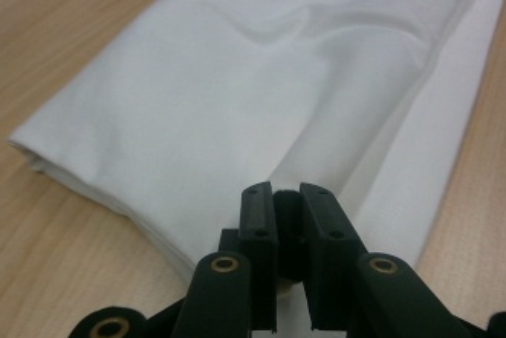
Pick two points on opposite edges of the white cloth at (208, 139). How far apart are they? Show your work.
Physical size ≈ 21.0 cm
Endpoints: (11, 139), (459, 139)
Size in pixels = 459 − 11 = 448 px
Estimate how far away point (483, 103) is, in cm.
16.1
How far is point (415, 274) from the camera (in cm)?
6.5
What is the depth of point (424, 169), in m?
0.14
